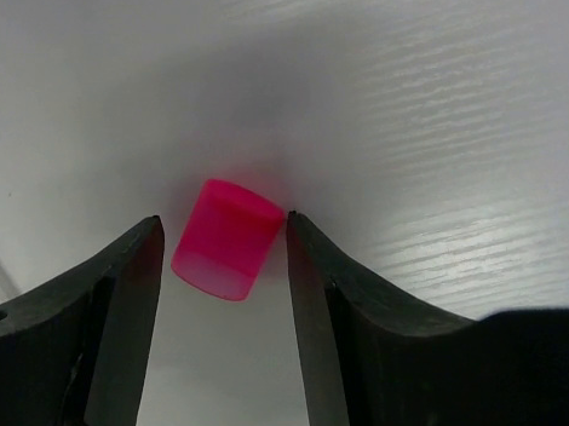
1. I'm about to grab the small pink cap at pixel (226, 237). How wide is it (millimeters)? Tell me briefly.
27 mm
